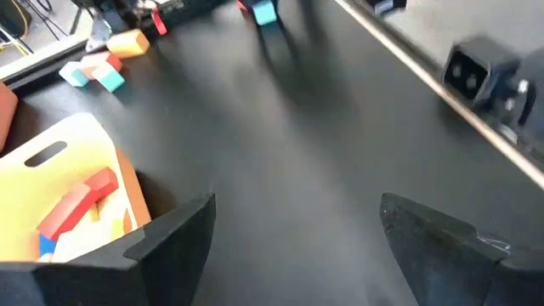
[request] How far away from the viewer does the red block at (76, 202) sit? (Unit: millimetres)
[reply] 295 millimetres
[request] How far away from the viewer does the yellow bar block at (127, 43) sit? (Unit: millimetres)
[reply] 504 millimetres
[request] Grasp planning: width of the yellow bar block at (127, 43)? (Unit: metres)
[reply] 0.048 metres
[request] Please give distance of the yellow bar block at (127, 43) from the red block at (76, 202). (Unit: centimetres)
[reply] 33.7 centimetres
